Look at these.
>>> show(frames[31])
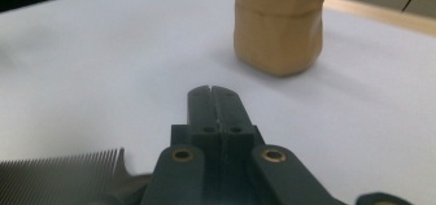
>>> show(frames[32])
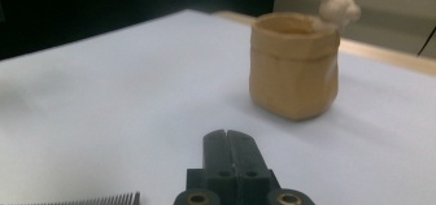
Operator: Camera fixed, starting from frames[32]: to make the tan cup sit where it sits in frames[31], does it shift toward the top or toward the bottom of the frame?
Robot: toward the top
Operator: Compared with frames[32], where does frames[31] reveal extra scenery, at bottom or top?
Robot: bottom
